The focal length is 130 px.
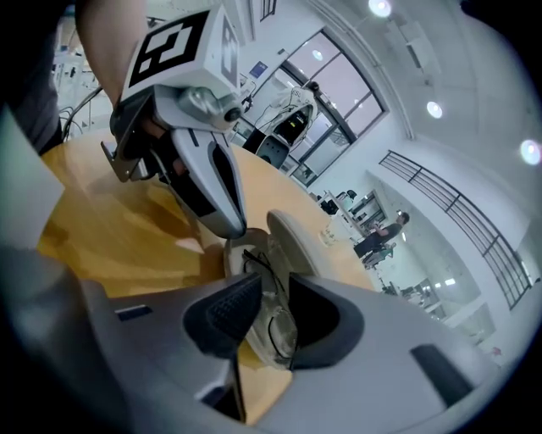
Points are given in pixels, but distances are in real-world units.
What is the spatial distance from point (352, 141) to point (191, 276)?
5.463 meters

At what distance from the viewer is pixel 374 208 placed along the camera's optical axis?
5.215 metres

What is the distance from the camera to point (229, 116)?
104 millimetres

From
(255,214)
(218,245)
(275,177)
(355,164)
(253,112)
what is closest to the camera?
(218,245)

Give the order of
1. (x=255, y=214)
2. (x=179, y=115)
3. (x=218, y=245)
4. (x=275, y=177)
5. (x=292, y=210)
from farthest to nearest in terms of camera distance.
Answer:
(x=275, y=177) > (x=292, y=210) > (x=255, y=214) > (x=218, y=245) > (x=179, y=115)

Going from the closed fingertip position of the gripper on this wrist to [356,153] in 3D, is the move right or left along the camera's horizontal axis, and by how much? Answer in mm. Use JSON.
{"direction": "right", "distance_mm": 3003}

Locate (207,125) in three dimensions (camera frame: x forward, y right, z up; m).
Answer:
(0.093, -0.057, 0.076)

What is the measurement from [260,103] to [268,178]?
14.318 ft

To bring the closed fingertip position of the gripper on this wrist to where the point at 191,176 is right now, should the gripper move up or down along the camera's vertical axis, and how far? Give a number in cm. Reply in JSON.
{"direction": "up", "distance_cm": 7.8}

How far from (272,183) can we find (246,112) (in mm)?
4383

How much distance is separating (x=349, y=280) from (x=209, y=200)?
428 mm

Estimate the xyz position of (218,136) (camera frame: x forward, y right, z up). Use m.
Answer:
(0.120, -0.057, 0.081)

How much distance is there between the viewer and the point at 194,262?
127 millimetres

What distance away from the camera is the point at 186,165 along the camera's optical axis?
75 mm

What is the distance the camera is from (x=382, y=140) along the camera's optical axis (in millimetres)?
3391

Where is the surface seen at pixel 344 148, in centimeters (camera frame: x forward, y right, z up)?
(409.2, 266.5, 234.8)

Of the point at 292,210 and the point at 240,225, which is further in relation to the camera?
the point at 292,210

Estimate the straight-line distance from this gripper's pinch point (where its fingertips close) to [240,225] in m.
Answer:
0.048

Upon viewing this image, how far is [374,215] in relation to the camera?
5.391 meters

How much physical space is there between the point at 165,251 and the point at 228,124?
0.153m

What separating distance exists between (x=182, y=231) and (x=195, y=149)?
0.354 ft

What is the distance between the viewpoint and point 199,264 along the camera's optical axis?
0.130 metres

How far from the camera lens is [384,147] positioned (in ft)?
11.546

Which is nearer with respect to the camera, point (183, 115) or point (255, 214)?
point (183, 115)

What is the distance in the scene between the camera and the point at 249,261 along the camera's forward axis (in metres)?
0.147

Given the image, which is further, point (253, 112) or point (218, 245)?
point (253, 112)

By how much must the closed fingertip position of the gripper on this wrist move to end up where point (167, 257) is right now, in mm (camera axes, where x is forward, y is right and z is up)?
(3, -105, 5)
